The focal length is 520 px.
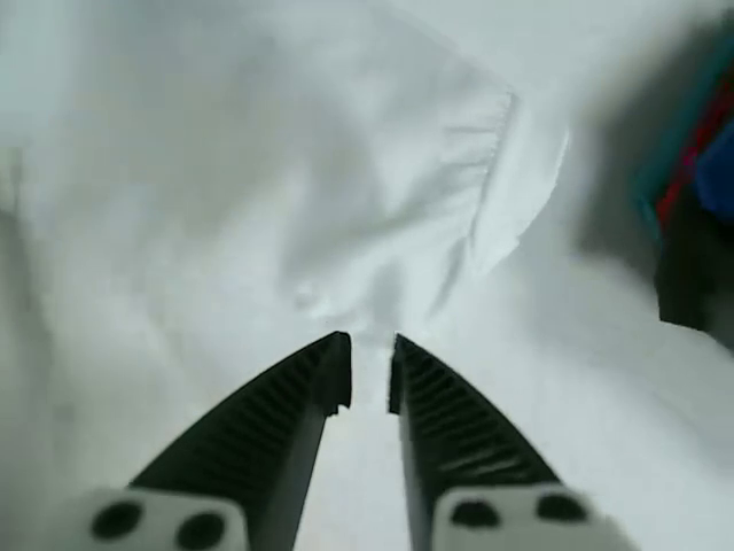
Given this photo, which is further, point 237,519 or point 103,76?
point 103,76

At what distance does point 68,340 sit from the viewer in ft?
0.646

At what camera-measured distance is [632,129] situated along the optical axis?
23.4 centimetres

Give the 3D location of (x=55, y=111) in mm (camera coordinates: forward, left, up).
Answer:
(197, 123, 62)

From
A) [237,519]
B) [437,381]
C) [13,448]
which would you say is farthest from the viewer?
[13,448]

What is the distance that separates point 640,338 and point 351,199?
14.3 cm

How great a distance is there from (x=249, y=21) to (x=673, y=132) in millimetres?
187

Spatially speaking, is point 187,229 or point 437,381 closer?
point 437,381

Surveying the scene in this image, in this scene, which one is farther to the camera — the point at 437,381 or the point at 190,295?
the point at 190,295

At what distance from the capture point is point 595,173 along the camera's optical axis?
231 mm

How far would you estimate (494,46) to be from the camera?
22.5cm

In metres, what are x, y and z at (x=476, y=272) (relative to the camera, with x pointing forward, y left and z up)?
(0.222, -0.042, 0.001)

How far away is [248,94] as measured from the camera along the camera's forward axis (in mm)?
208

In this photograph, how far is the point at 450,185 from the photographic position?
22.1 centimetres

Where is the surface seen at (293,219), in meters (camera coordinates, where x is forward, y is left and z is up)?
(0.210, 0.035, 0.023)

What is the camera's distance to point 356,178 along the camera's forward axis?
0.704 feet

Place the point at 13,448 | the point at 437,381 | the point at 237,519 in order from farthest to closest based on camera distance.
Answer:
the point at 13,448, the point at 437,381, the point at 237,519

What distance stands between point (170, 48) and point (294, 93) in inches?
1.97

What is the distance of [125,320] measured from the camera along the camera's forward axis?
200 mm

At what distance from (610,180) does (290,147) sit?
14.1 centimetres

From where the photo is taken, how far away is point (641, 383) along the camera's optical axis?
23.3cm

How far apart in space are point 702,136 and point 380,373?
0.531 feet

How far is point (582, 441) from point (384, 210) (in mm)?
133
